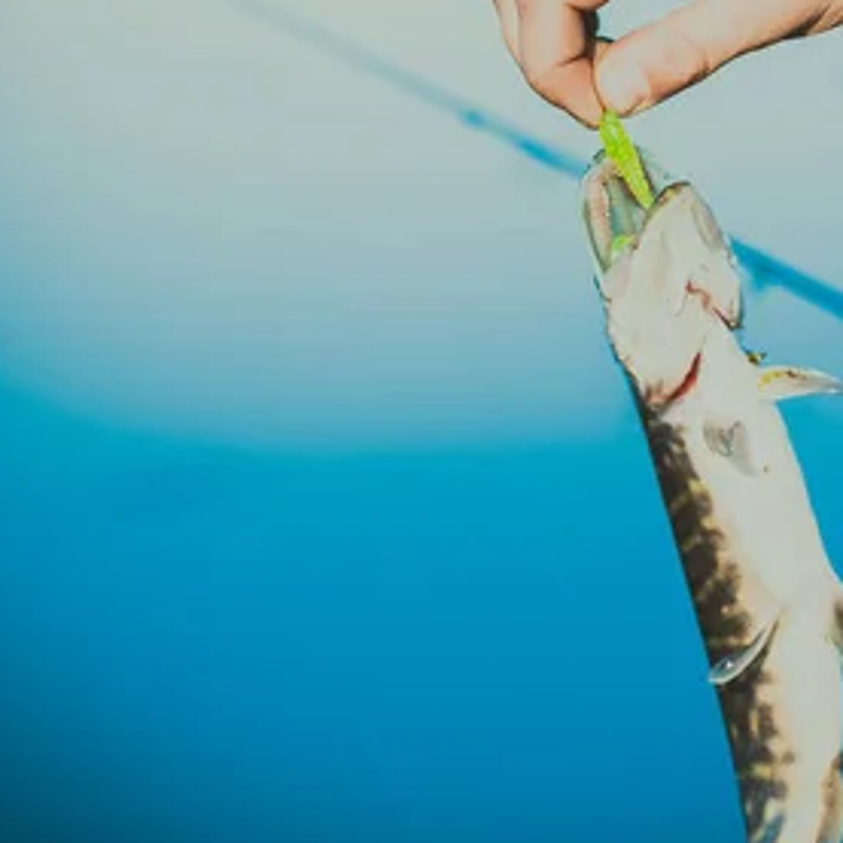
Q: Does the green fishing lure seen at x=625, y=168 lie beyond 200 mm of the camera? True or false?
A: True
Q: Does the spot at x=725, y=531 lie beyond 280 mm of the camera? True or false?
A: True
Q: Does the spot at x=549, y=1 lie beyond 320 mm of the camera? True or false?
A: True
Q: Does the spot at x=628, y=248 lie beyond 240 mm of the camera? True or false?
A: True
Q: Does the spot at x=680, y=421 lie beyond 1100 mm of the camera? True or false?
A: False
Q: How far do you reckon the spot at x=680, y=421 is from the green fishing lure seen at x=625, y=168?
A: Roughly 76 mm
